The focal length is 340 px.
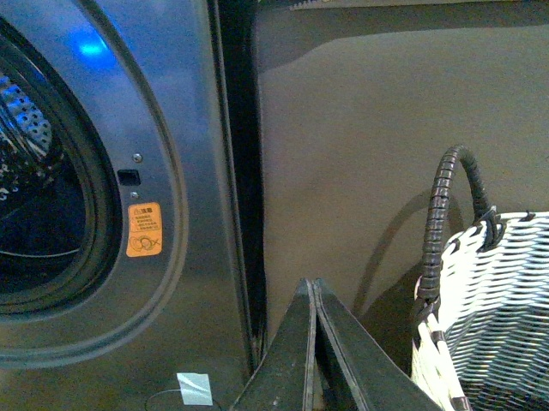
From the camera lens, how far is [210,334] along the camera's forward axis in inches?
15.25

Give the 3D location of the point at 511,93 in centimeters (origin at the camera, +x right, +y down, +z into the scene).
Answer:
(18.6, -9.1, 26.6)

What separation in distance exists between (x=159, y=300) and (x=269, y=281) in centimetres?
12.2

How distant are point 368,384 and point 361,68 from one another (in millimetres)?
249

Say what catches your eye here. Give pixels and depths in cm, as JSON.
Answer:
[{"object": "washing machine", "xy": [172, 112], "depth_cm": 26.6}, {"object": "white woven basket", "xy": [493, 309], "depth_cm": 36.4}]

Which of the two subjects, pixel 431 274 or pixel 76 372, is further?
pixel 76 372

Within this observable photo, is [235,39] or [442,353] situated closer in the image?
[442,353]

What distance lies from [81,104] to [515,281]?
1.425ft

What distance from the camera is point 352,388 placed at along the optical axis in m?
0.065

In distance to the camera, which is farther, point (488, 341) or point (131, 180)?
point (488, 341)

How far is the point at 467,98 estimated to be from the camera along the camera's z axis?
0.269m

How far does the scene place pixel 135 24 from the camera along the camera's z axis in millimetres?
235

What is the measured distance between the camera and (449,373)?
0.167 metres

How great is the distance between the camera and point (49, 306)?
39.2 cm

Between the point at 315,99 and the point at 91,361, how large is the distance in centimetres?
40.8

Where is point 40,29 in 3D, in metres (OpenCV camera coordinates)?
(-0.168, -0.129, 0.243)

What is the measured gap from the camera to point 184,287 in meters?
0.355

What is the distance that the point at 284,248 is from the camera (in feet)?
1.181
